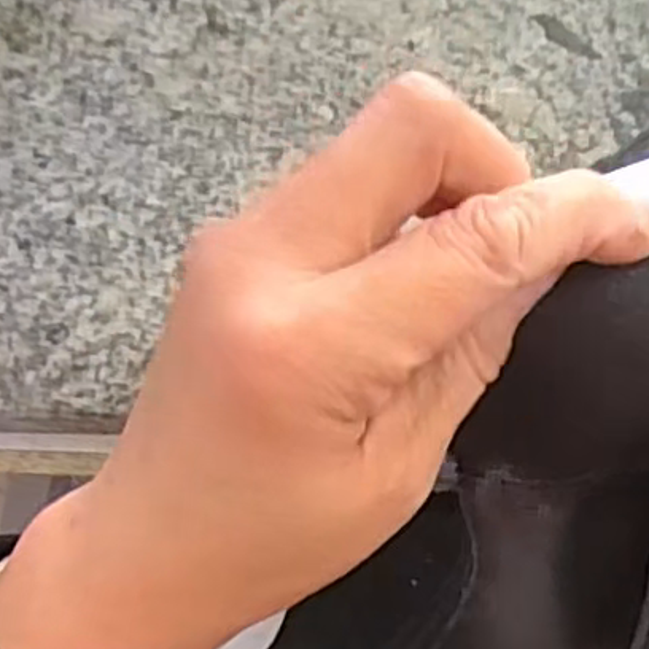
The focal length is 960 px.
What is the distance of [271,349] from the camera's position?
0.573ft

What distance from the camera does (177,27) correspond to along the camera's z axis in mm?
459

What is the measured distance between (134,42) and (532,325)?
302 mm

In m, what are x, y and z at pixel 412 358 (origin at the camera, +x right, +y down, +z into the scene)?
(0.017, 0.007, 0.183)

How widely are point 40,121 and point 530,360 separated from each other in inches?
11.69

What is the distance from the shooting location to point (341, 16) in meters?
0.451

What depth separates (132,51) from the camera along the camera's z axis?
45.6 centimetres

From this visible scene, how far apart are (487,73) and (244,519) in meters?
0.296

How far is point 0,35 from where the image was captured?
46.3 cm

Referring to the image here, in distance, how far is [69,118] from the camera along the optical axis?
17.44 inches

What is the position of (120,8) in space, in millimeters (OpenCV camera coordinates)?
(-95, -146, 464)

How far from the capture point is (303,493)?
18.9 centimetres

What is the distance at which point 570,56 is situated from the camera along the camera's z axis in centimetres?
43.3

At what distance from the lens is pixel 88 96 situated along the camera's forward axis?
0.448 metres

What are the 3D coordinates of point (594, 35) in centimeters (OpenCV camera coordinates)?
(12.1, -12.8, 43.6)
